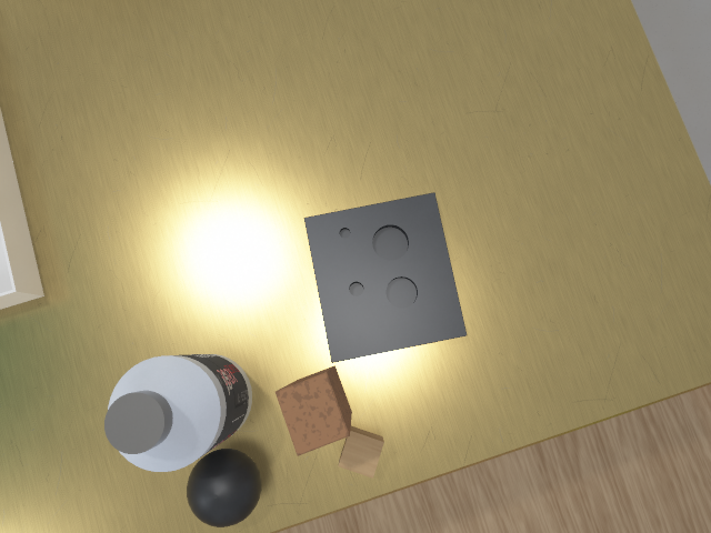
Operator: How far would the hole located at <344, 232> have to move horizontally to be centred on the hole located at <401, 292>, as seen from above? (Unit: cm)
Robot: 6.1 centimetres
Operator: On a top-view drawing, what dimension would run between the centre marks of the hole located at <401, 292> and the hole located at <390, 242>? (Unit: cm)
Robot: 3.8 centimetres
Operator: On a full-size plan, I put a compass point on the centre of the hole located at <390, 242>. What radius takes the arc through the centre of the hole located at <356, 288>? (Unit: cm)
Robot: 4.3 centimetres
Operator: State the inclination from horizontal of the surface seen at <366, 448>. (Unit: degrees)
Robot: 0 degrees
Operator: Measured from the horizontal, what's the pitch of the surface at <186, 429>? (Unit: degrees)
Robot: 55 degrees
